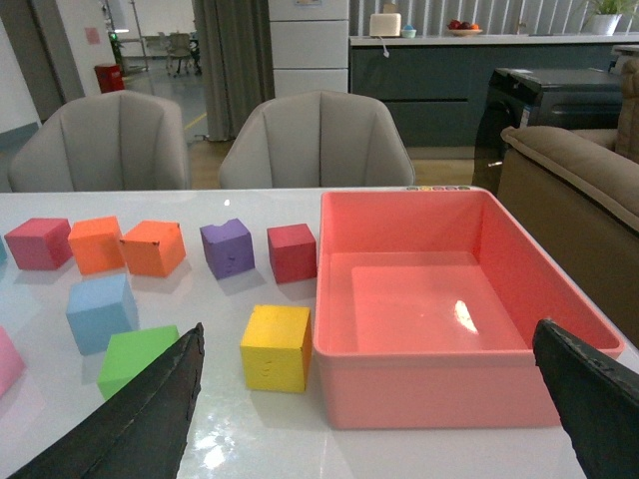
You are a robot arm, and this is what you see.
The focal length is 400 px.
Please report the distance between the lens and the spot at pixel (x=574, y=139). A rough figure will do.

Roughly 136 centimeters from the viewpoint.

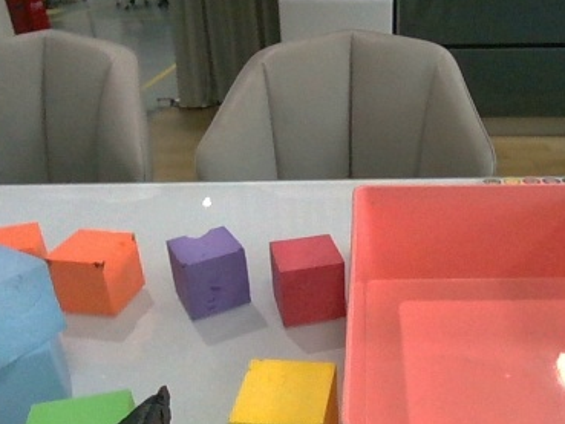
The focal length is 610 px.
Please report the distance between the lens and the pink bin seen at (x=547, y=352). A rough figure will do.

Roughly 49 centimeters from the viewpoint.

